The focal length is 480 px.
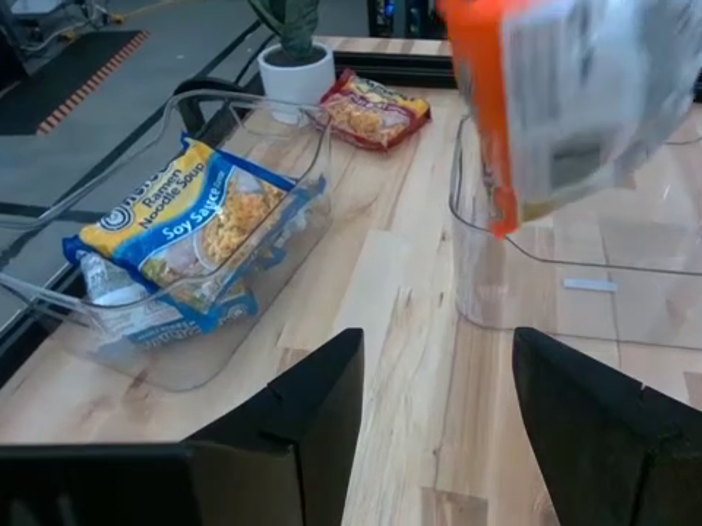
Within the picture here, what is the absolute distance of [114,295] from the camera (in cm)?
36.5

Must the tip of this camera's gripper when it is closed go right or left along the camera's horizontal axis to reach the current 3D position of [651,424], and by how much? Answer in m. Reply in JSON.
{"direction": "right", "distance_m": 0.019}

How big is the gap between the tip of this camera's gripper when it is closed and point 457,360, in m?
0.269

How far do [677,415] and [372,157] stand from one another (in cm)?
55.3

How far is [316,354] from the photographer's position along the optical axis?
0.090 meters

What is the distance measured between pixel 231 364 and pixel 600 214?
15.28 inches

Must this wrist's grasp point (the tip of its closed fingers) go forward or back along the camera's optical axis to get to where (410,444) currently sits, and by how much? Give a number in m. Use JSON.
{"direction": "forward", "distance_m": 0.210}

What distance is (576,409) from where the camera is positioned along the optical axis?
0.072 meters

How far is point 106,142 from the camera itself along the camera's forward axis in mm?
2282

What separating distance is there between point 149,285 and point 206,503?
0.336 m

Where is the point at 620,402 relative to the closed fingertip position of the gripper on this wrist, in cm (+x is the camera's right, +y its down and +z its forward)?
(1.9, 0.0, -4.3)

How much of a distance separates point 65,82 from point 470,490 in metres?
3.296

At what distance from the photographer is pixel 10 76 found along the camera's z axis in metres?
2.841

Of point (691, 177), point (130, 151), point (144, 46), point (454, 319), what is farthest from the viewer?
point (144, 46)

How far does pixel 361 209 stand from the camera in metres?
0.516

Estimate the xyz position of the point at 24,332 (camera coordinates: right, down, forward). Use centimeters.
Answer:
(-26.3, 5.6, 40.5)

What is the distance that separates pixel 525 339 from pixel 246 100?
0.546 meters

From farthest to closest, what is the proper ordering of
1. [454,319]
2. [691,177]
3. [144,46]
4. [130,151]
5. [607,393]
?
[144,46], [130,151], [691,177], [454,319], [607,393]

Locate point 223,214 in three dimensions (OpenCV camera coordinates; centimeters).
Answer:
(-9.8, -3.8, 37.8)

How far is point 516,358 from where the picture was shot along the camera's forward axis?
0.099m

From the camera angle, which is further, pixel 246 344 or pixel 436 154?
pixel 436 154

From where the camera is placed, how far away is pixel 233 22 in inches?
134.17

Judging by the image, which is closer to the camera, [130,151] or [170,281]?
[170,281]

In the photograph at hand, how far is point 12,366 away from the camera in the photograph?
0.393 meters

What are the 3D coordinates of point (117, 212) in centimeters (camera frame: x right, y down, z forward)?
(-17.0, -3.7, 36.2)

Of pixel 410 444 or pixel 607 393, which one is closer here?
pixel 607 393

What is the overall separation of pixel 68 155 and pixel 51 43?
1636 mm
